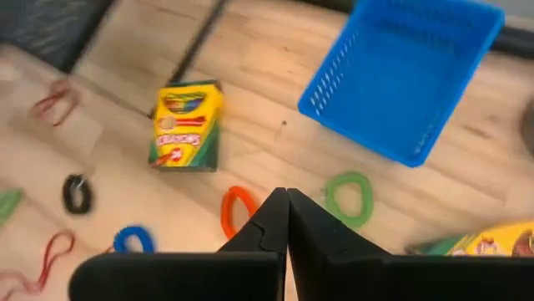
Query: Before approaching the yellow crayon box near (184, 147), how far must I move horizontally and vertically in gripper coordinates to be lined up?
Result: Left 9.8 cm, then down 4.3 cm
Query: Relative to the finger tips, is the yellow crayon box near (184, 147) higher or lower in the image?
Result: Higher
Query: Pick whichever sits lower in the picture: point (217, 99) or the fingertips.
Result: The fingertips
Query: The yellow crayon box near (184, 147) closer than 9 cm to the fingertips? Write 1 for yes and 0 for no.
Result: 0
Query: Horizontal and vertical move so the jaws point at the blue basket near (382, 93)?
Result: Right 11.3 cm, then up 1.5 cm
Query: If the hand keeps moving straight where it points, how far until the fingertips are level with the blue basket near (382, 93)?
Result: About 19.2 cm
